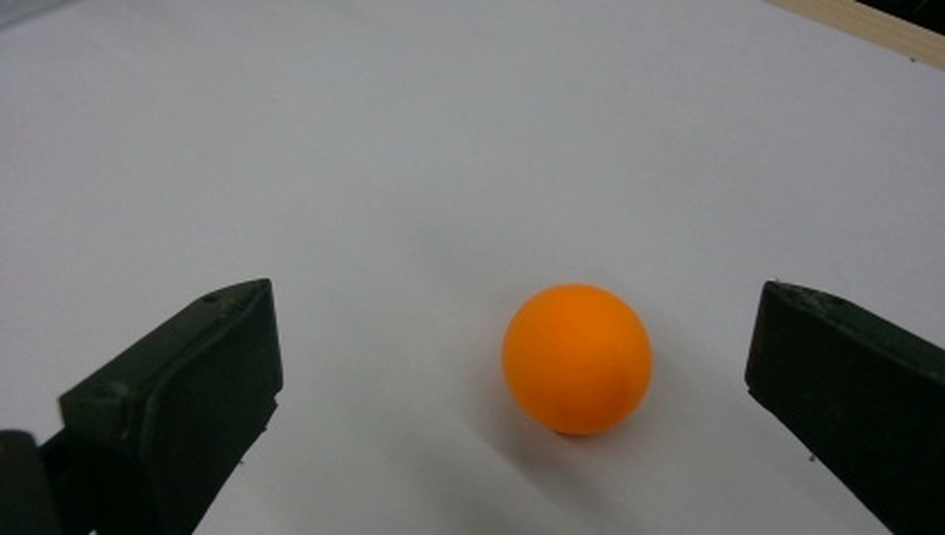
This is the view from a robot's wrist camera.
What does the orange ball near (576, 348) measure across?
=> 3.7 cm.
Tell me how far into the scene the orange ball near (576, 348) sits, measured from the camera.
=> 11.5 cm.
